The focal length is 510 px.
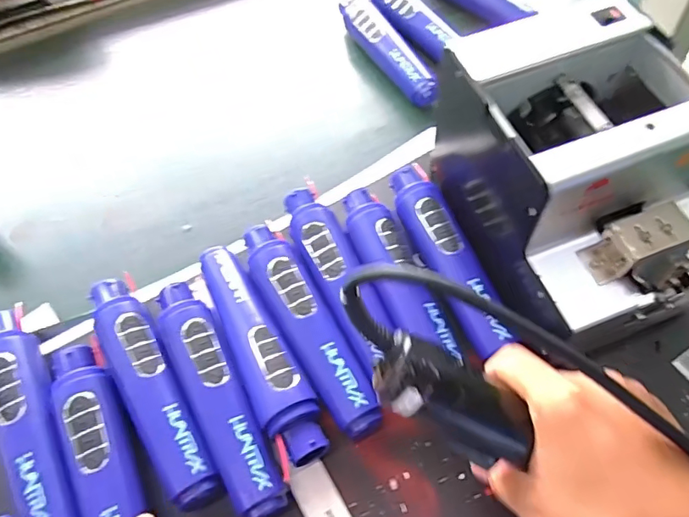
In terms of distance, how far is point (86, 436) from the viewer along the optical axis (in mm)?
327

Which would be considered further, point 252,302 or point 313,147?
point 313,147

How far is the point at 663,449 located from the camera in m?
0.224

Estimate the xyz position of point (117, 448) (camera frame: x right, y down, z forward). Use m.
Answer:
(-0.142, 0.119, 0.328)

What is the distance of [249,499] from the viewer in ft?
1.004

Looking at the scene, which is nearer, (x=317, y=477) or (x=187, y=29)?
(x=317, y=477)

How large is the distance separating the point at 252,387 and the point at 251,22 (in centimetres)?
49.5

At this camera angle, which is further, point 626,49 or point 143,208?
point 143,208

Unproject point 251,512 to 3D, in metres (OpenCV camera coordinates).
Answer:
(-0.055, 0.150, 0.304)

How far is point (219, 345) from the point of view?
1.171ft

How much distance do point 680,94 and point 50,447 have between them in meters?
0.445

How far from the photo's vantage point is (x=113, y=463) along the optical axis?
322 mm

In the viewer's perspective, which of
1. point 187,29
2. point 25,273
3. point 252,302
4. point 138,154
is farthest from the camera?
point 187,29

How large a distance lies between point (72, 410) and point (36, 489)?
1.86 inches

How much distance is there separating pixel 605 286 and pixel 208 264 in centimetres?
27.7

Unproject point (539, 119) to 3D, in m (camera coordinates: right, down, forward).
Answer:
(0.139, -0.100, 0.359)

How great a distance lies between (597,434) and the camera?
8.98 inches

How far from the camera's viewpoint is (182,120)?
0.571 meters

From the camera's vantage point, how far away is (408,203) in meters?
0.403

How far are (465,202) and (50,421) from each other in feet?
1.061

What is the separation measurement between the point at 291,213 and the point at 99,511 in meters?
0.236

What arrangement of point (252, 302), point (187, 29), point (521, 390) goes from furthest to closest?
point (187, 29) > point (252, 302) > point (521, 390)

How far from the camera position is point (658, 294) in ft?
0.983
